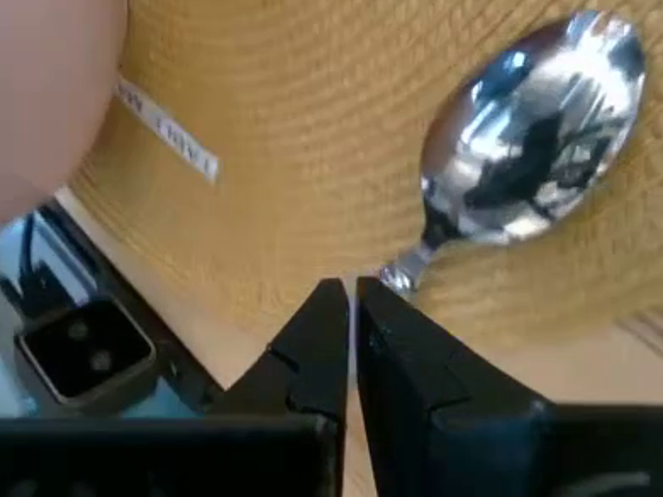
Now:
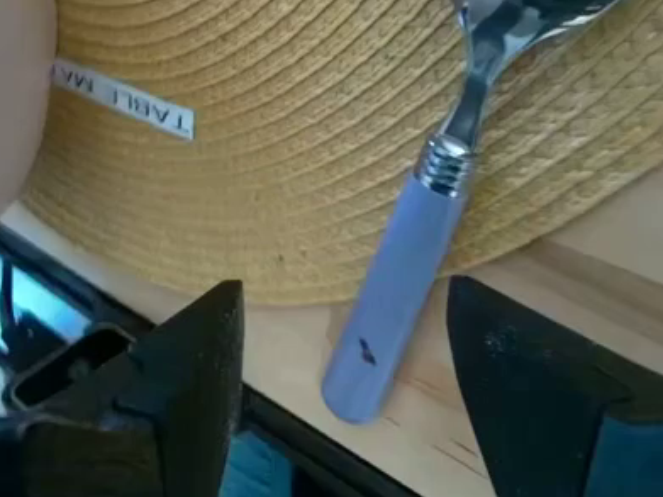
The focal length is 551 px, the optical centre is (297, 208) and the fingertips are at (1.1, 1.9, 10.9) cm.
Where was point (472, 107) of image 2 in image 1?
[426, 248]
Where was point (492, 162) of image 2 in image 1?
[430, 292]
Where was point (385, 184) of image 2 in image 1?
[352, 274]
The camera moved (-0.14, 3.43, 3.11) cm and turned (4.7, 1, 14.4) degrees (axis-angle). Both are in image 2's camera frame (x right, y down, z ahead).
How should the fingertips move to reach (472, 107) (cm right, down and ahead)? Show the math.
Same point in image 1: (426, 248)
Lens distortion: small
With the camera's turn undone = (426, 248) rotated by (-4.7, -1, -14.4) degrees = (428, 261)
Disparity in y = 261 − 107 = 154 px
Pixels from centre = 261 − 208 = 53 px
Depth = (focal length × move down − pixels from centre × move ahead) ÷ disparity = (551 × 3.43 − 53 × 3.11) ÷ 154 = (1889.93 − 164.83) ÷ 154 = 1725.1 ÷ 154 = 11.2 cm
Right of the camera = (x − centre x) × depth ÷ focal length = (472 − 297) × 11.2 ÷ 551 = 3.6 cm
Down from the camera = (y − centre y) × depth ÷ focal length = (107 − 208) × 11.2 ÷ 551 = -2.1 cm
From the fingertips = (right, down, depth) − fingertips = (3.6, -2.1, 11.2) − (1.1, 1.9, 10.9) = (2.5, -4.0, 0.3) cm
Is that point where the fingertips would close? no
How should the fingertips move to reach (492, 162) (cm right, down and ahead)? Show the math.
Same point in image 1: (430, 292)
Lens distortion: small
With the camera's turn undone = (430, 292) rotated by (-4.7, -1, -14.4) degrees = (444, 303)
Disparity in y = 303 − 162 = 141 px
Pixels from centre = 303 − 208 = 95 px
Depth = (focal length × move down − pixels from centre × move ahead) ÷ disparity = (551 × 3.43 − 95 × 3.11) ÷ 141 = (1889.93 − 295.45) ÷ 141 = 1594.48 ÷ 141 = 11.3 cm
Right of the camera = (x − centre x) × depth ÷ focal length = (492 − 297) × 11.3 ÷ 551 = 4.0 cm
Down from the camera = (y − centre y) × depth ÷ focal length = (162 − 208) × 11.3 ÷ 551 = -0.9 cm
From the fingertips = (right, down, depth) − fingertips = (4.0, -0.9, 11.3) − (1.1, 1.9, 10.9) = (2.9, -2.8, 0.4) cm
Is that point where the fingertips would close? no
